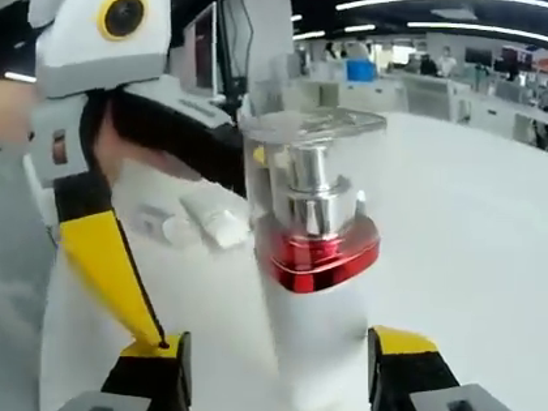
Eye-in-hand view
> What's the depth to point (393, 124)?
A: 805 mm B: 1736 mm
A
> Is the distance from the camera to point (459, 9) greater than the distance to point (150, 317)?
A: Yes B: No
A
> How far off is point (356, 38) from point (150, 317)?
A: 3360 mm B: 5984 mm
B
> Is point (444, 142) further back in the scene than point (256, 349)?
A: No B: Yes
B
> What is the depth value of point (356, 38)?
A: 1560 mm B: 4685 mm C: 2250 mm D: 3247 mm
B
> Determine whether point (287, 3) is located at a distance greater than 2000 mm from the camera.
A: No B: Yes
B
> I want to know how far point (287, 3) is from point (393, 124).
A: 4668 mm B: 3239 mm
A
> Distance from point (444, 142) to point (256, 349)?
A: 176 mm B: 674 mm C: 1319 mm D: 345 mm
B
